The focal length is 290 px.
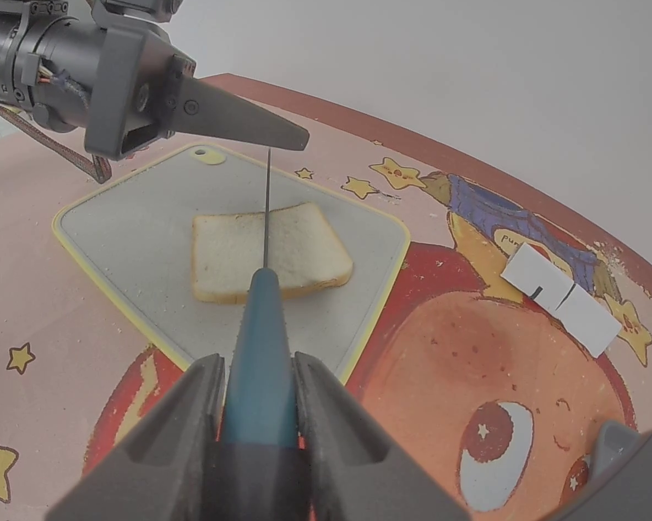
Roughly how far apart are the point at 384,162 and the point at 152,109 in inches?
11.15

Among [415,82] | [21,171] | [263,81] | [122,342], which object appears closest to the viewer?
[122,342]

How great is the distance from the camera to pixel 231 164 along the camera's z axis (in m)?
0.27

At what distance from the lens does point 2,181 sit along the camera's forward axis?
18.0 centimetres

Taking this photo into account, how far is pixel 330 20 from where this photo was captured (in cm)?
37.6

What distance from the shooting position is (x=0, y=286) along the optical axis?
4.79 inches

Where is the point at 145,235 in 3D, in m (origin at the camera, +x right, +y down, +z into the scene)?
(-0.134, -0.015, 0.185)

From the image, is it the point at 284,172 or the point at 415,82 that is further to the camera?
the point at 415,82

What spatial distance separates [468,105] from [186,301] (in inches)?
17.02

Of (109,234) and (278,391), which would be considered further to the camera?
(109,234)

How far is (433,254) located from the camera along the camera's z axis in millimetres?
237

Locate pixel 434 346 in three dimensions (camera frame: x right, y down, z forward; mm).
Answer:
(69, 55, 181)

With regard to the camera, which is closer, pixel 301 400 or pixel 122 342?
pixel 301 400

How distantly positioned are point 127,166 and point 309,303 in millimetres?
239

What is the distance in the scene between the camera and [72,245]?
162mm

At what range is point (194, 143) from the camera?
11.47 inches

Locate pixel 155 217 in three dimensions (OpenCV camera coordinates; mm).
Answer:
(-136, -32, 199)

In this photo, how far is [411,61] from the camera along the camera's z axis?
364 mm

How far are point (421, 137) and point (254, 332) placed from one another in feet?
1.39

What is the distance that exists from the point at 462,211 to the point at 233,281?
0.24 meters

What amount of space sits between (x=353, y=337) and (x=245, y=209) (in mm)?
132

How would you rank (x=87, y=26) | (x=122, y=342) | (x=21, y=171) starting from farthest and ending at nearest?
1. (x=21, y=171)
2. (x=122, y=342)
3. (x=87, y=26)

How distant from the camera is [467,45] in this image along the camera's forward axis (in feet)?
1.03
